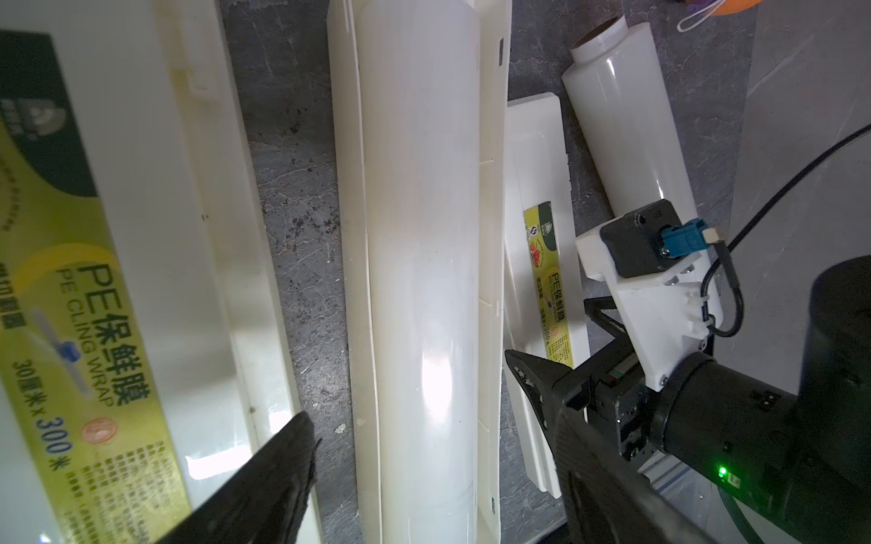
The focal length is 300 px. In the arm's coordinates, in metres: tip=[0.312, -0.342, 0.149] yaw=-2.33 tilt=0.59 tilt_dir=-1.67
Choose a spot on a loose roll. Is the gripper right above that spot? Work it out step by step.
Loose roll: at (627, 119)
Going straight down, the gripper lands at: (366, 344)
Error right in the picture ≈ 0.215 m
Error up in the picture ≈ 0.138 m
Picture right, in the arm's axes = (cos(yaw), sin(yaw)) = (cos(-2.33), sin(-2.33)) = (-0.688, -0.725)
Picture up, in the arm's axes = (-sin(yaw), cos(yaw)) = (0.725, -0.688)
Move = error right × picture right + error up × picture up = 0.215 × (-0.688, -0.725) + 0.138 × (0.725, -0.688) = (-0.048, -0.251) m
Target = tip + move = (0.312, -0.342) + (-0.048, -0.251) = (0.264, -0.593) m
Distance to move = √((-0.048)² + (-0.251)²) = 0.256 m
Lined up (within 0.02 m)? 0.256 ≥ 0.02, so no
